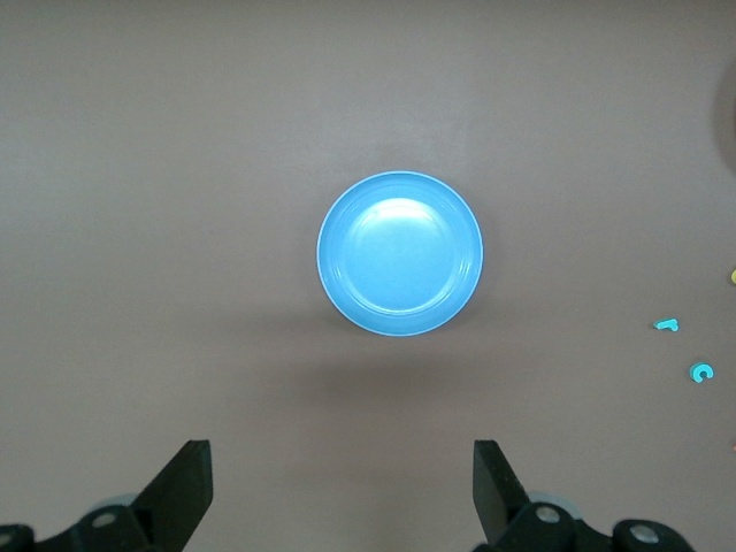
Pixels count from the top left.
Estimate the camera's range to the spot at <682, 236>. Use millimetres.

543 mm

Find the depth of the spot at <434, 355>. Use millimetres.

570 mm

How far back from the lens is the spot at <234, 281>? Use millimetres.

562 mm

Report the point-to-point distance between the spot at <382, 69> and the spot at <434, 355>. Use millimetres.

355 mm

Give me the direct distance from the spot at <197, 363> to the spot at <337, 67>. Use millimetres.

410 mm

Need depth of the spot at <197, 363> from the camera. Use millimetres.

578 mm

